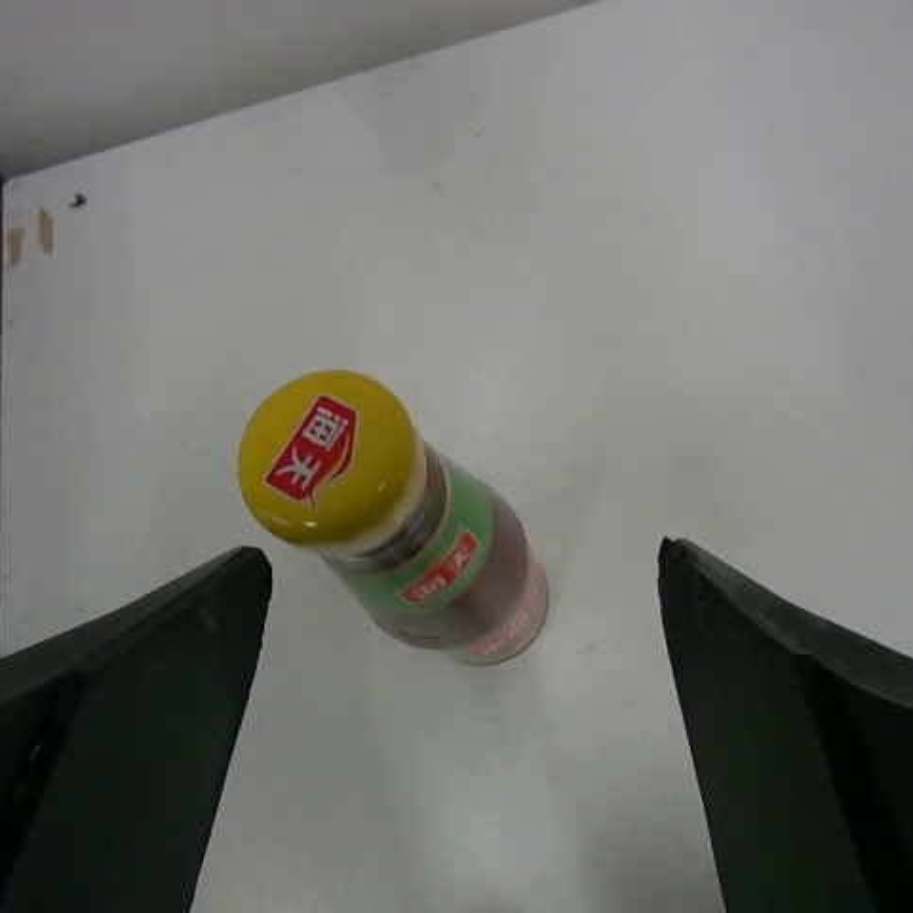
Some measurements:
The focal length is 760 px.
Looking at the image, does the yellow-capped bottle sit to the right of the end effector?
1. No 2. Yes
1. No
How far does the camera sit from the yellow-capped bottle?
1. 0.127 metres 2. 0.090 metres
1. 0.127 metres
